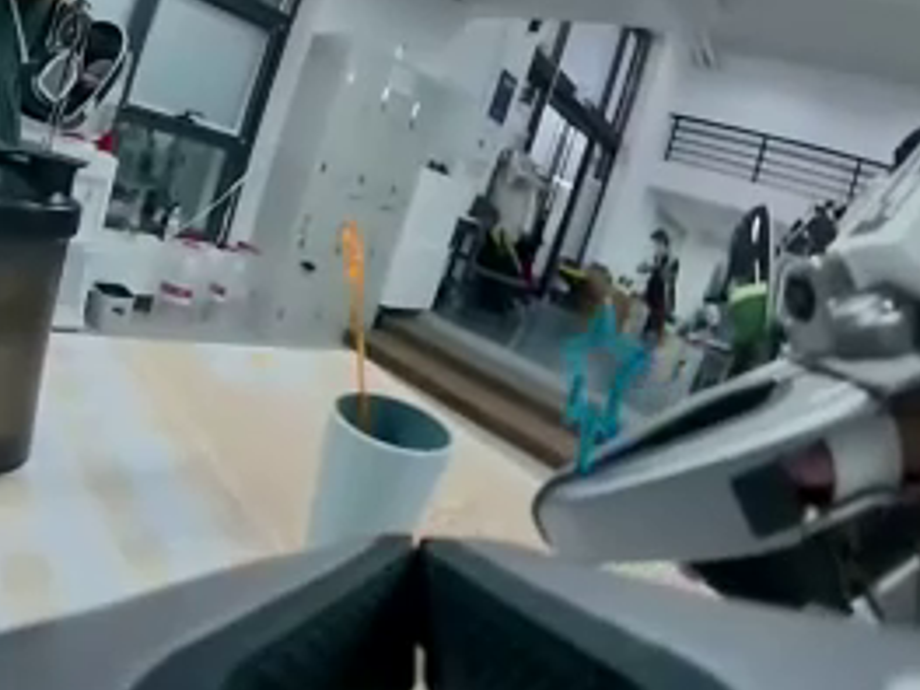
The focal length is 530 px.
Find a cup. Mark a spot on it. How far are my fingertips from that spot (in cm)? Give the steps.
Where the fingertips would meet: pixel (441, 519), depth ~ 11.0 cm
Cup: pixel (379, 474), depth ~ 28.3 cm
Forward = object depth - fingertip depth = 28.3 - 11.0 = 17.3 cm
Right of the fingertips ~ -2.2 cm
Down from the fingertips ~ 5.7 cm
Total distance = sqrt(forward**2 + right**2 + down**2) = sqrt(17.3**2 + (-2.2)**2 + 5.7**2) = 18.3 cm
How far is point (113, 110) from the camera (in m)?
2.184
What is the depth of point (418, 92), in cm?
323.1
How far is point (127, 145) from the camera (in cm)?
275.9
